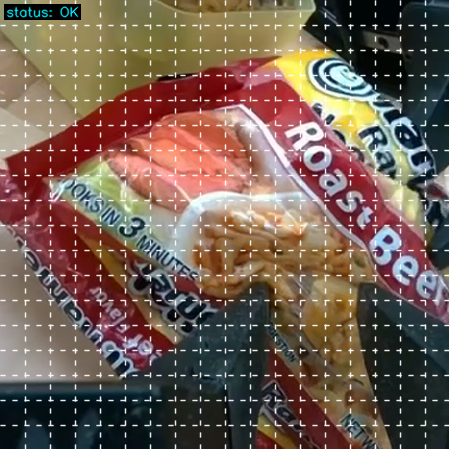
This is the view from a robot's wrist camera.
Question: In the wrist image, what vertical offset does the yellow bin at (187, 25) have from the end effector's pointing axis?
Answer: up 73 mm

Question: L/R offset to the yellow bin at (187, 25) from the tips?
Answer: left 41 mm

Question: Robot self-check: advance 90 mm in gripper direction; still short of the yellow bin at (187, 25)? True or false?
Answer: false

